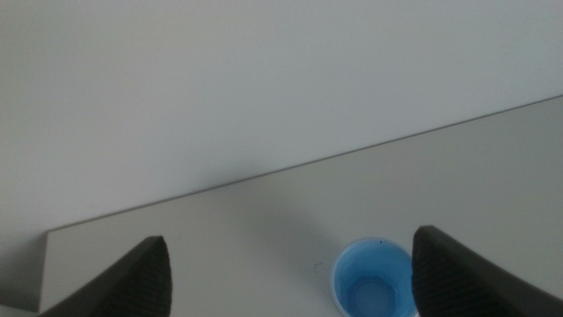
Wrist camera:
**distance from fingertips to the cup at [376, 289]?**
257 mm.

